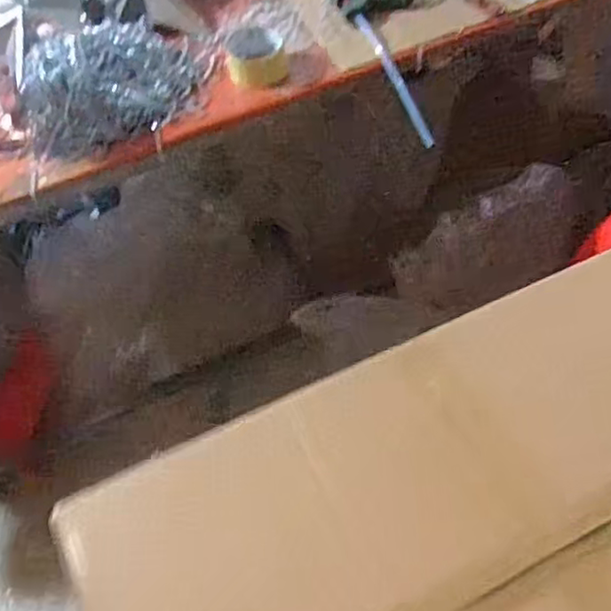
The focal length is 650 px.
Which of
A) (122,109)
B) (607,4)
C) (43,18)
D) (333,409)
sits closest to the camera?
(333,409)

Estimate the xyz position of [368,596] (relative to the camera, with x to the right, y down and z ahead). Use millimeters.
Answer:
(60, 274, 608)

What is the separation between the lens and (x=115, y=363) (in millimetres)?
1513

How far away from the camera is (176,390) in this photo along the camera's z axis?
5.016 feet

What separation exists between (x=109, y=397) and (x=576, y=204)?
1177mm

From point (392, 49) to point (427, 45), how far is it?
6.2 centimetres

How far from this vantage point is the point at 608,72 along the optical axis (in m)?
1.377

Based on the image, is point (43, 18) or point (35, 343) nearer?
point (43, 18)

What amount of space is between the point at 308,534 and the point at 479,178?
1064 mm

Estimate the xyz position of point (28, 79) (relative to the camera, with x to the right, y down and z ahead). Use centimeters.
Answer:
(-39.7, -32.4, 93.1)

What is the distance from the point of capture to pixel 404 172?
146.2 centimetres

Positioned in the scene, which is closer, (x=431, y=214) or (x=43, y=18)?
(x=43, y=18)

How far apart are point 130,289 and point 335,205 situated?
1.723 ft

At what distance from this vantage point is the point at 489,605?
1.953 ft

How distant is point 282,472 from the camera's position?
0.673 metres

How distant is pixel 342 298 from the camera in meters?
1.541

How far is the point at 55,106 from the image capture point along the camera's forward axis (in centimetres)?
90.3

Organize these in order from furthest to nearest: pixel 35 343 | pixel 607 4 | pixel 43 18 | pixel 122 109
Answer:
1. pixel 35 343
2. pixel 607 4
3. pixel 43 18
4. pixel 122 109

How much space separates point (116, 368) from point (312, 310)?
478 millimetres

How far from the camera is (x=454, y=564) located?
2.016 feet

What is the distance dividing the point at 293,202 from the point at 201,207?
231 millimetres

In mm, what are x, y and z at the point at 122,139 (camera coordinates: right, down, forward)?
(-255, -230, 901)

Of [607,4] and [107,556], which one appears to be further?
[607,4]
